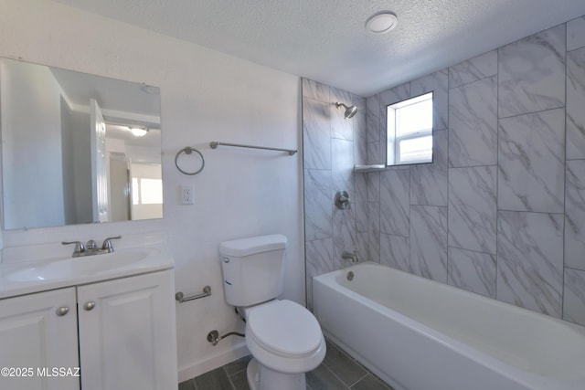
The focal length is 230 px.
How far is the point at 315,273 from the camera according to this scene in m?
2.05

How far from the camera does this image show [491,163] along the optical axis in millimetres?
1598

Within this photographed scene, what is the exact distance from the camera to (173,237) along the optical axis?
1453 mm

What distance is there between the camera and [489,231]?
1.62m

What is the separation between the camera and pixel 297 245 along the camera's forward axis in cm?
199

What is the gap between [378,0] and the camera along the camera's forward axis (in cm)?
116

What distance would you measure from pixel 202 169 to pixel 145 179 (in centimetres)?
33

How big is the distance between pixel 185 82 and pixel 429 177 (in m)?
1.97

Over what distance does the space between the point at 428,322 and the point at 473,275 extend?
0.53 metres

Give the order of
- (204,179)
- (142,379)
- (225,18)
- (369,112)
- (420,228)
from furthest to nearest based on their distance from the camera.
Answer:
(369,112) → (420,228) → (204,179) → (225,18) → (142,379)

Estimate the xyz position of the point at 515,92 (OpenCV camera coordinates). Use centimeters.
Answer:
(144, -66, 149)

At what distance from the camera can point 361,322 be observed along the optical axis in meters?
1.58

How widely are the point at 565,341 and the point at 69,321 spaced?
241 centimetres

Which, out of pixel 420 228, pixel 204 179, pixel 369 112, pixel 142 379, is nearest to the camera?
pixel 142 379

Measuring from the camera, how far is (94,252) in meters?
1.20

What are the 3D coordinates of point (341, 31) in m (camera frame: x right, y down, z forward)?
(0.29, -0.98, 1.39)

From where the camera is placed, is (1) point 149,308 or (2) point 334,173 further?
(2) point 334,173

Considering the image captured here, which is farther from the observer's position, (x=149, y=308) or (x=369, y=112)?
(x=369, y=112)

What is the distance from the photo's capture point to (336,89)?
7.19 feet

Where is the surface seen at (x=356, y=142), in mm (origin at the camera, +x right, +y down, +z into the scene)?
(644, -537, 2338)

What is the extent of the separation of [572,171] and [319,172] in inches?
61.0

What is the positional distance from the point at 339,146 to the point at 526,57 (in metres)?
1.33

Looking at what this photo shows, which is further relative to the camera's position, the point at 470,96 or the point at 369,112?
the point at 369,112
